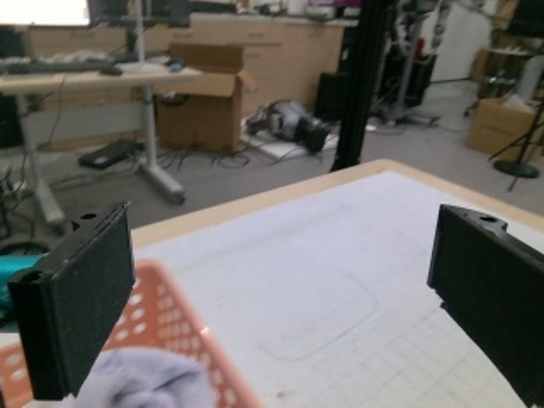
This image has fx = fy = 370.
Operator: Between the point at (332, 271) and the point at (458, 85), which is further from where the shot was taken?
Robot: point at (458, 85)
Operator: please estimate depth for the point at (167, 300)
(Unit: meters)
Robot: 0.28
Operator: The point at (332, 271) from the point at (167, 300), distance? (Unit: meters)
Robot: 0.22
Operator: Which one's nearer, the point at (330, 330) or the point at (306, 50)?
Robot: point at (330, 330)
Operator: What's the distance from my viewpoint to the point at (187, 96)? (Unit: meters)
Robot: 2.29
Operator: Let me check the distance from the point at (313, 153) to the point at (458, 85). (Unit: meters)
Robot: 3.36
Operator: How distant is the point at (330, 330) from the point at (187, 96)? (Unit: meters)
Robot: 2.18
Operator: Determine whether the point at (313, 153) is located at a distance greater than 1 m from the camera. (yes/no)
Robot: Yes
